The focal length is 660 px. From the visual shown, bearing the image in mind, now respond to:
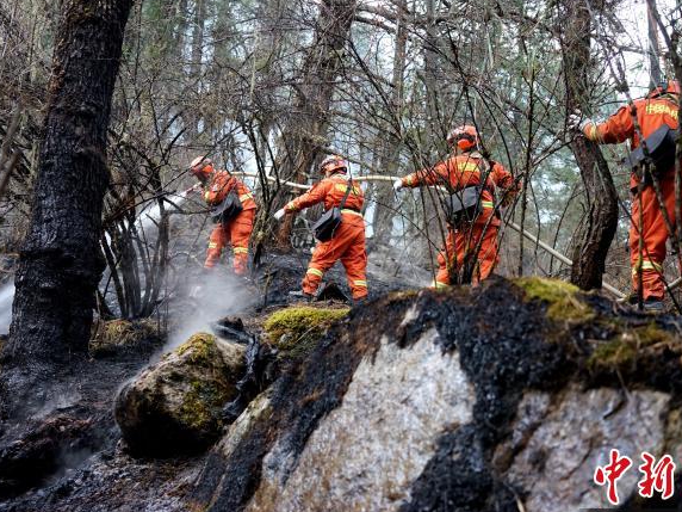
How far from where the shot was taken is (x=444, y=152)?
4.07m

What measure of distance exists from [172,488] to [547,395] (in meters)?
2.39

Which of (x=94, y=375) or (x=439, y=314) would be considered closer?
(x=439, y=314)

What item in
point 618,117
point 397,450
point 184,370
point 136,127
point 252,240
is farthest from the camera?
point 252,240

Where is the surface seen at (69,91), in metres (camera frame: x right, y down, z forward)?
(-2.17, -1.31, 5.22)

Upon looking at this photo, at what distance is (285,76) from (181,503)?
209 inches

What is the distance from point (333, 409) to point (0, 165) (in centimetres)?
160

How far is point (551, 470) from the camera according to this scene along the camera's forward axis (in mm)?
1876

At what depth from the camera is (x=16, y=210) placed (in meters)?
7.63

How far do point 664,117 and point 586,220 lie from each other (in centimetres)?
122

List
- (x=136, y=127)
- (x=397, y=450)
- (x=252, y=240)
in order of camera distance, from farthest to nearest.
(x=252, y=240), (x=136, y=127), (x=397, y=450)

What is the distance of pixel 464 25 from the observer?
643 centimetres

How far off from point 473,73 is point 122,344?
4038mm

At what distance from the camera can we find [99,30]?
5.31 m

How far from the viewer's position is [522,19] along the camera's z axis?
575 cm

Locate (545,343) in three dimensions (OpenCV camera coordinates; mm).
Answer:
(631, 269, 2040)

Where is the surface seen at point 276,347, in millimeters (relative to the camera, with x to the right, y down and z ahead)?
(-412, 582, 4159)

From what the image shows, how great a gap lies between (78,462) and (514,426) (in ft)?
10.9

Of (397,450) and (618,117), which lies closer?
(397,450)

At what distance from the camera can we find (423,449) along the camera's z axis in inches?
83.3

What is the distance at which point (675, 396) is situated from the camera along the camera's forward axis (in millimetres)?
1826

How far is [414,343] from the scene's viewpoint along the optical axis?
2.41 meters

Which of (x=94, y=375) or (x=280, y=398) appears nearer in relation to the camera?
(x=280, y=398)
